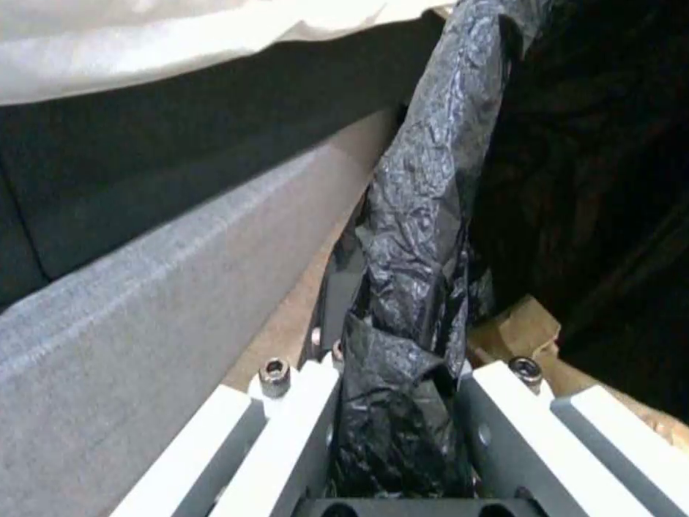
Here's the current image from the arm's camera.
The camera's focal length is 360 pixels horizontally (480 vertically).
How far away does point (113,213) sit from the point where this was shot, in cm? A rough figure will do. 29
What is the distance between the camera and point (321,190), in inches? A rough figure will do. 22
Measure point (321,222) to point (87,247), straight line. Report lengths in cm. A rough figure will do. 37
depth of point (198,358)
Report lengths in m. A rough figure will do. 0.40
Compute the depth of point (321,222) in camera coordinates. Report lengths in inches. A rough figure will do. 24
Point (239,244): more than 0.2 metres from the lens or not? yes
